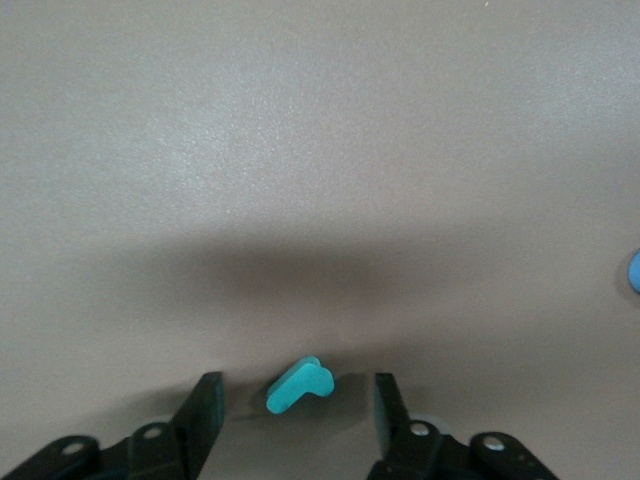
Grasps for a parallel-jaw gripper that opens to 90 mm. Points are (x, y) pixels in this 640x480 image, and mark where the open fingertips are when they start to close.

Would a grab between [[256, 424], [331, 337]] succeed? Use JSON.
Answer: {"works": true}

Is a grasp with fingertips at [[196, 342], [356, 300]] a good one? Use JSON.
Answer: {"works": false, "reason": "misses"}

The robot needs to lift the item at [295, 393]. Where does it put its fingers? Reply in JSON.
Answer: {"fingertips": [[283, 338], [312, 420]]}

